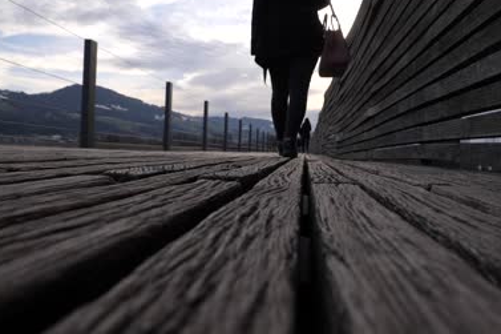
- Could you work out the distance between the red handbag at x=334, y=48 and the dark trousers at x=290, y=88, in meters? Roughly is fine.
- That's roughly 0.6 m.
- How long is the red handbag in reality, in meters? Roughly is fine.
- I make the red handbag about 0.5 m.
